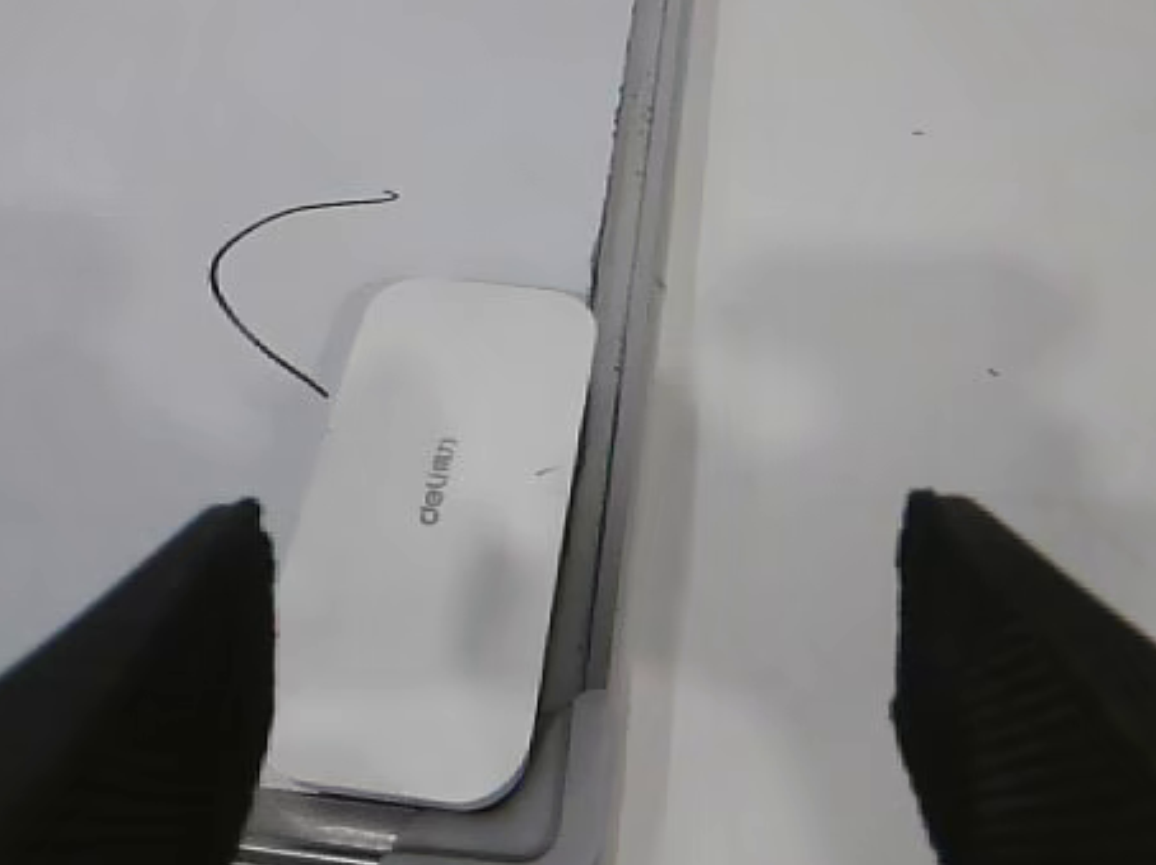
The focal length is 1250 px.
(1) Give the pixel coordinates of the white eraser.
Solution: 439,540
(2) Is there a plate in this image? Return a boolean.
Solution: false
